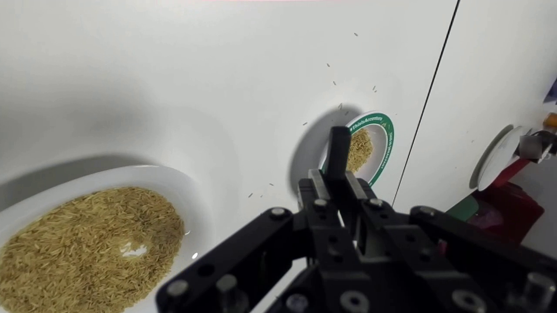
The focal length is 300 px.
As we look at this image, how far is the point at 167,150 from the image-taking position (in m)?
0.301

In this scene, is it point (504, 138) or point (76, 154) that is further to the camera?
point (504, 138)

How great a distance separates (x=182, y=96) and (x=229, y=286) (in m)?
0.235

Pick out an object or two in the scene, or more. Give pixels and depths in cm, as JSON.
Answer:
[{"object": "white bowl", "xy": [189, 206], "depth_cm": 31.8}, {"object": "green-rimmed bowl", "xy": [382, 148], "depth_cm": 47.6}, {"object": "dark handle", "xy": [339, 148], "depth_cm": 15.6}, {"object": "table", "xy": [260, 52], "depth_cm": 31.4}]

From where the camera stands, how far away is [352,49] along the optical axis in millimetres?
393

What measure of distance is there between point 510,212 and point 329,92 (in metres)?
1.769

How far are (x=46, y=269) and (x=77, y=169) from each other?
0.095 meters

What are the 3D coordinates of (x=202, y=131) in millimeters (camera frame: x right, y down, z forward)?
(-76, -26, 316)

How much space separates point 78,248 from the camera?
0.280 meters

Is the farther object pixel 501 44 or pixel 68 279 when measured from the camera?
pixel 501 44

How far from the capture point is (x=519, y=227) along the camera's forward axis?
5.345 feet

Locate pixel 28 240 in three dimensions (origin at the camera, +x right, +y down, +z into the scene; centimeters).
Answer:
(-20.5, 7.1, 24.9)

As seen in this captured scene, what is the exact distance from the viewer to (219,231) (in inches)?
15.80

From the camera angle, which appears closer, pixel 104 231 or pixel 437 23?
pixel 104 231

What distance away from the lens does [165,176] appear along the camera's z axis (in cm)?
28.0

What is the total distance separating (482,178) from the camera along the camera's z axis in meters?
1.050

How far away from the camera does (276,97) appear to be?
0.353 meters

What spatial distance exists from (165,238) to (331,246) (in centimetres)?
28.9
